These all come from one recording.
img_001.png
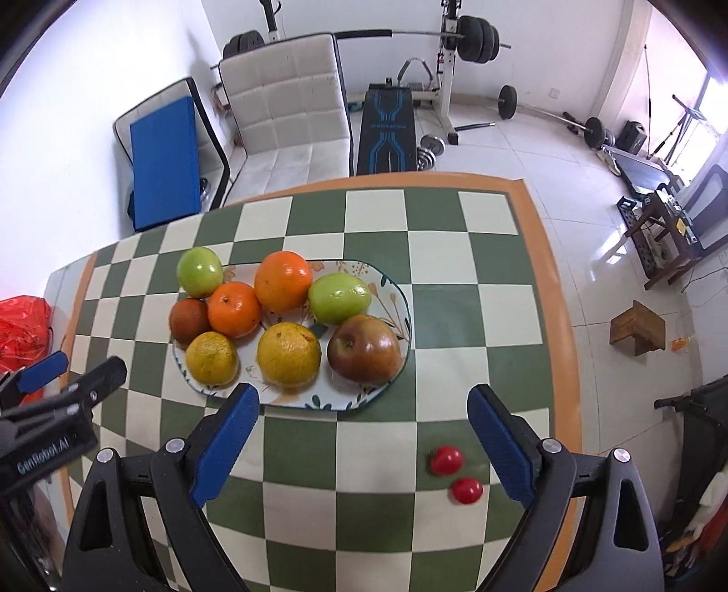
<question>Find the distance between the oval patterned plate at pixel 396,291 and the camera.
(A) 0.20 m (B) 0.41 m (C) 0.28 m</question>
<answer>C</answer>
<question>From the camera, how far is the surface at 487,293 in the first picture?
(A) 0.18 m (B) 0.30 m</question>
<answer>B</answer>
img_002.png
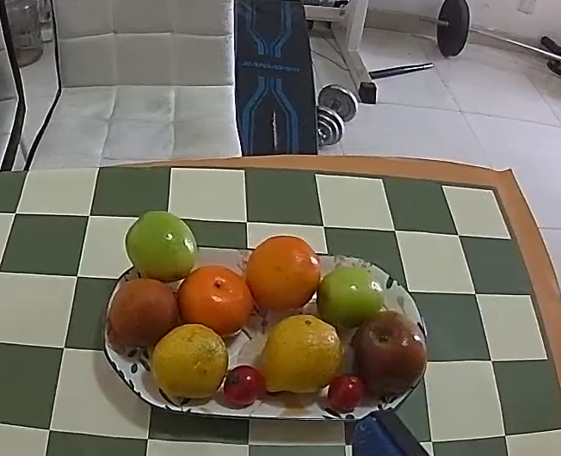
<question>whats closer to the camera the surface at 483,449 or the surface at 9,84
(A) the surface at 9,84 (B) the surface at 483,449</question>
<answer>B</answer>
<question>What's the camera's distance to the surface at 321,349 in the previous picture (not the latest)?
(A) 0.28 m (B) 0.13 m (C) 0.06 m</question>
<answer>A</answer>
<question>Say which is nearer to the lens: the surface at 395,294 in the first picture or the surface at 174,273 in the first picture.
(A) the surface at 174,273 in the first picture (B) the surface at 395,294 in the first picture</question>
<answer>B</answer>
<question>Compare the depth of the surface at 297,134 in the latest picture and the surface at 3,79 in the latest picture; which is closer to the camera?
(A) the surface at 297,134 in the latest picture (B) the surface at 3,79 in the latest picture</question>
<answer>B</answer>
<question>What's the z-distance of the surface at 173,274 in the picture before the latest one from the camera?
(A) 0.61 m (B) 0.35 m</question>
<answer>B</answer>
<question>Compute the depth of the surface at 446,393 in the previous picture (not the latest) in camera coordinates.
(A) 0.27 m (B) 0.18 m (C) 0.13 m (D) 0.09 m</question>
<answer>A</answer>
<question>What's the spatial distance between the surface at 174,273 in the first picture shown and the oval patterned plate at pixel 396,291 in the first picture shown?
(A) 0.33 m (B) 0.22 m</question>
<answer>A</answer>
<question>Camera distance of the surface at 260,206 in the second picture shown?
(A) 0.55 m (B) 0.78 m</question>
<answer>A</answer>
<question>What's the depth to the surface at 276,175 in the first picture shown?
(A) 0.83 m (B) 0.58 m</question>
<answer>A</answer>
